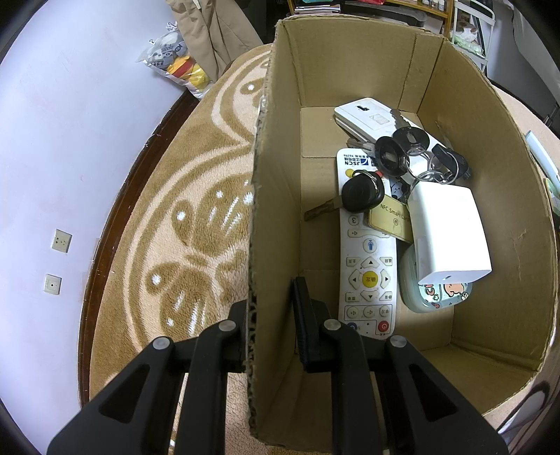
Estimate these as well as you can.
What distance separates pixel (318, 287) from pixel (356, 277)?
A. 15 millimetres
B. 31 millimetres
B.
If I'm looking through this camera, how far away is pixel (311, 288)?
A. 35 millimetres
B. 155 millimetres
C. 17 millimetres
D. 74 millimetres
B.
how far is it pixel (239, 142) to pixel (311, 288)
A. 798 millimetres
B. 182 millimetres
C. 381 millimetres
B.
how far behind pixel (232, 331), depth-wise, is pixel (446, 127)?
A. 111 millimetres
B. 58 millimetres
B.
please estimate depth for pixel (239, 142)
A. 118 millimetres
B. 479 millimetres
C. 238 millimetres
C.
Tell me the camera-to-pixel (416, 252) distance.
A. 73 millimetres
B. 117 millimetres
B.
